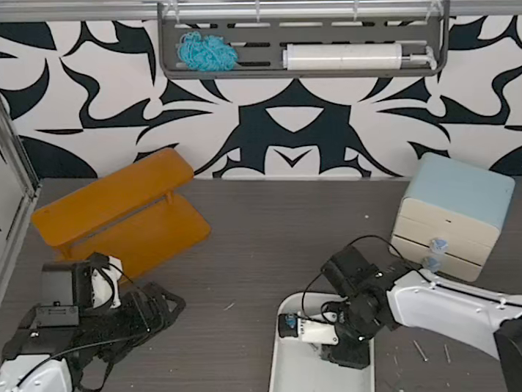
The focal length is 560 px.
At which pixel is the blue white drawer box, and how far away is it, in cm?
(450, 218), 96.8 cm
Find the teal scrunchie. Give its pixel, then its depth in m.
(208, 53), 0.919 m
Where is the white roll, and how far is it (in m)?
(297, 56), 0.916 m
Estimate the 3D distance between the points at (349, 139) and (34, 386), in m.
0.835
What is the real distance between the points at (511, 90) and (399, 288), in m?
0.634
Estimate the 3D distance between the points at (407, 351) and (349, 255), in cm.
27.2
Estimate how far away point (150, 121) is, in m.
1.147
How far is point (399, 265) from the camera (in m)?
0.729
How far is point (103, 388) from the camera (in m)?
0.698
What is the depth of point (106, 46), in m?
1.015
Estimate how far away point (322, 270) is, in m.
0.821
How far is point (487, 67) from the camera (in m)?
1.042
